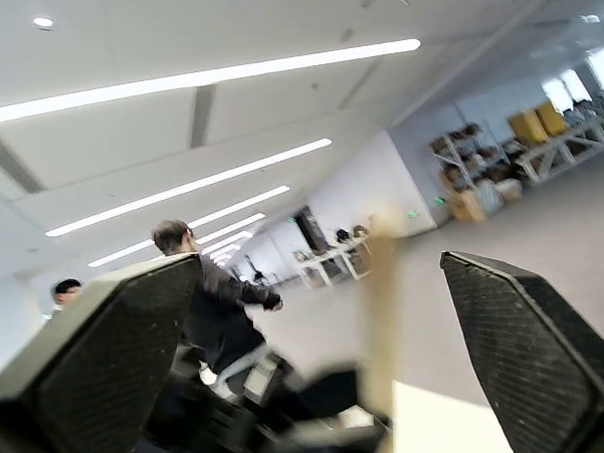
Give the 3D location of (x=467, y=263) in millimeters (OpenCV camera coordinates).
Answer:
(45, 10, 81)

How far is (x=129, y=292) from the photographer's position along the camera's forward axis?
0.221 ft

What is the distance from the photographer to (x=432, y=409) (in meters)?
0.612

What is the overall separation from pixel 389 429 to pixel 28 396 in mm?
162

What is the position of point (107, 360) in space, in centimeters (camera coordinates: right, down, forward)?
(-3.9, 2.7, 6.1)

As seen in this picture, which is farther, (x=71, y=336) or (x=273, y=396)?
(x=273, y=396)

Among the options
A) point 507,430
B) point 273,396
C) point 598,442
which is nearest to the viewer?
point 598,442

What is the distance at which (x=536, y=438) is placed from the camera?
0.186 feet

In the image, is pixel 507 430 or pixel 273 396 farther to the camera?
pixel 273 396

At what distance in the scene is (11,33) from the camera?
149.0 centimetres

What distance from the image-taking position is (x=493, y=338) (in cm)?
7.0

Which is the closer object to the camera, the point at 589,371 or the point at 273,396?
the point at 589,371

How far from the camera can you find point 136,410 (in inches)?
2.65

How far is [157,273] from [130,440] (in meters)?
0.037

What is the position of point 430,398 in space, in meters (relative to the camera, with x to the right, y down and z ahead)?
(0.283, 0.380, 0.643)

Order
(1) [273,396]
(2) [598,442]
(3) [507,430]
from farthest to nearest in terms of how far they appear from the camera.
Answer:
(1) [273,396] > (3) [507,430] > (2) [598,442]

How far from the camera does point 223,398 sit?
203 millimetres

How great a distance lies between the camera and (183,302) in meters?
0.089

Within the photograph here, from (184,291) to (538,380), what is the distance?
8.8 cm

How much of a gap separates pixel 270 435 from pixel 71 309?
16.2cm

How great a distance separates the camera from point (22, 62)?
5.401ft

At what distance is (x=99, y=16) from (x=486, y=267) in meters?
2.167
